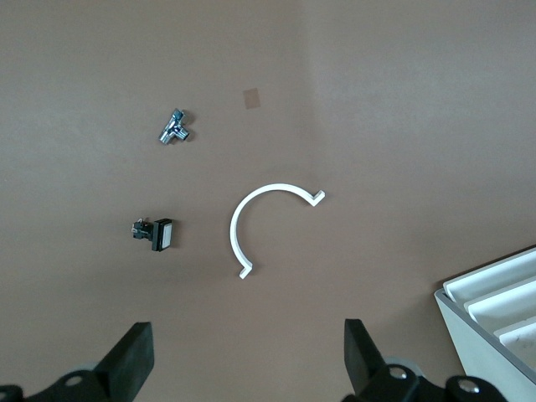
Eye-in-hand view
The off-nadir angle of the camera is 8 deg.
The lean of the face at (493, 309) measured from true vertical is 80 deg.
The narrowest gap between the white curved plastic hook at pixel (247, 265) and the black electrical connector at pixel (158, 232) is 98 millimetres.
